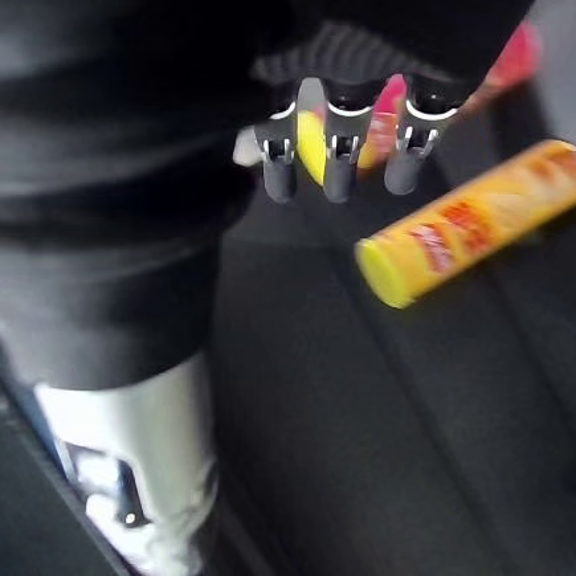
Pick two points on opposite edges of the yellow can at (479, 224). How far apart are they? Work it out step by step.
Physical span ≈ 5.8 cm
Edges: (458, 186), (494, 251)
Apparent span = √((494 − 458)² + (251 − 186)²) = 74 px
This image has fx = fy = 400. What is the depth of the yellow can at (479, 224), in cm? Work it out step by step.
Distance = focal length × physical span / apparent span = 400 × 5.8 / 74 = 31.4 cm
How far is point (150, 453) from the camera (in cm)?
9.1
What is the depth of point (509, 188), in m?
0.32
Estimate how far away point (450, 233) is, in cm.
29.8
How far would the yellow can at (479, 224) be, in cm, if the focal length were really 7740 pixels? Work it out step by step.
Distance = focal length × physical span / apparent span = 7740 × 5.8 / 74 = 606.6 cm
